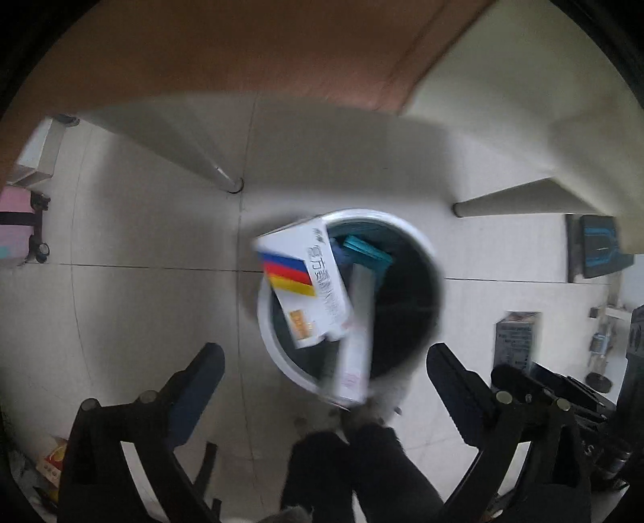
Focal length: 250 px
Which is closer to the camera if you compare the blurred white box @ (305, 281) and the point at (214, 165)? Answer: the blurred white box @ (305, 281)
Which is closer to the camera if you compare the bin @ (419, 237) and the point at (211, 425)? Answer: the bin @ (419, 237)
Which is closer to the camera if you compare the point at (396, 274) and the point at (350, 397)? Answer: the point at (350, 397)
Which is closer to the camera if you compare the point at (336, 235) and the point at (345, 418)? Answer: the point at (336, 235)
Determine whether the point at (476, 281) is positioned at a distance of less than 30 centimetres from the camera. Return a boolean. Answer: false
